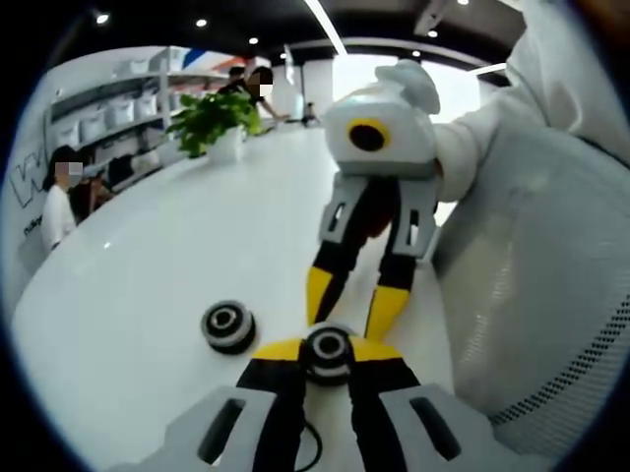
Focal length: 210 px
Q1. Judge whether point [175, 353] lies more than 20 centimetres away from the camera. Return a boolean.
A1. false

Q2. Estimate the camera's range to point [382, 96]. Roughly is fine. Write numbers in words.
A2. ten centimetres

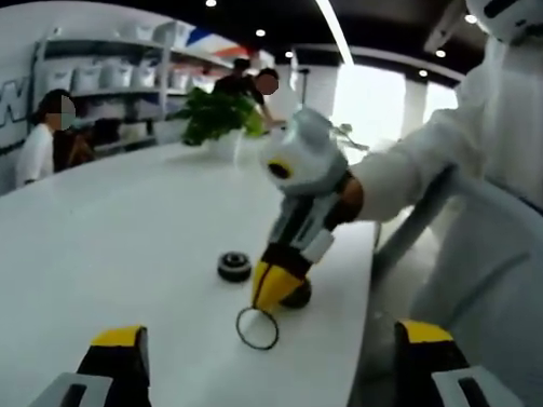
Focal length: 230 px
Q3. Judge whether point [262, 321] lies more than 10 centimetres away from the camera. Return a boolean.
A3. true

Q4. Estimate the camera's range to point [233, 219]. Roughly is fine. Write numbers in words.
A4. forty-two centimetres

